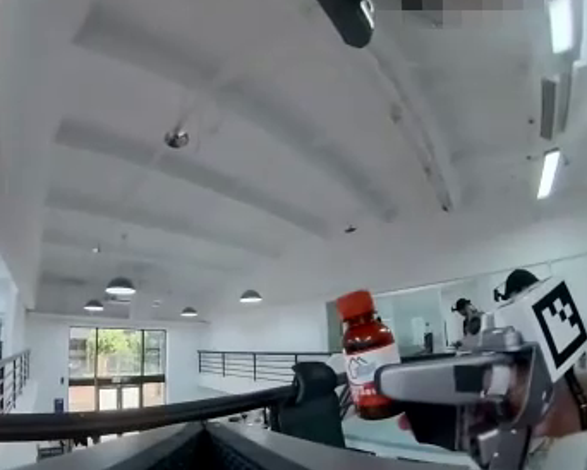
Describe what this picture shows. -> A gripper holds a reddish-brown bottle with an orange-red cap in a large white room with hanging lamps, black railings and a bright window in the background.
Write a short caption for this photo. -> Gripper holding a bottle in a bright hall
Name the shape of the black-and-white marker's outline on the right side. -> Square
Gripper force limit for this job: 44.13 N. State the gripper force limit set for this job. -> The gripper force limit is 44.13 N.
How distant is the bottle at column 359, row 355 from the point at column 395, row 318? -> approx. 5.99 m
